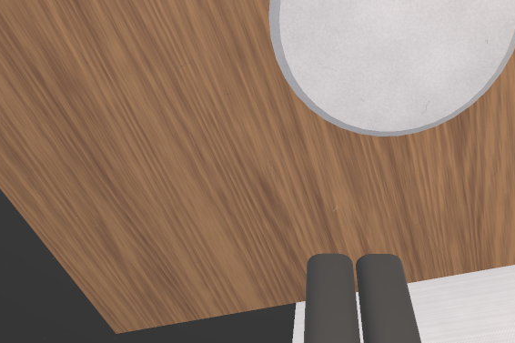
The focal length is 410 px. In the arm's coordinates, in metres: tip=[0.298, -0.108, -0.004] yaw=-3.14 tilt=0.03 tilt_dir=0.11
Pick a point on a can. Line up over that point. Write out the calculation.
Can: pixel (395, 31)
Spot straight below the gripper: (346, 138)
Offset right in the picture ≈ 0.014 m
Offset up in the picture ≈ 0.058 m
Picture right, in the arm's axes = (cos(yaw), sin(yaw)) = (cos(-3.14), sin(-3.14)) = (-1.000, -0.002)
Picture up, in the arm's axes = (-sin(yaw), cos(yaw)) = (0.002, -1.000)
Move = offset right × picture right + offset up × picture up = 0.014 × (-1.000, -0.002) + 0.058 × (0.002, -1.000) = (-0.014, -0.058) m
Goal = tip + move = (0.298, -0.108) + (-0.014, -0.058) = (0.284, -0.166) m
Distance to move = √((-0.014)² + (-0.058)²) = 0.060 m
Lined up before moving (within 0.02 m)? 0.060 ≥ 0.02, so no
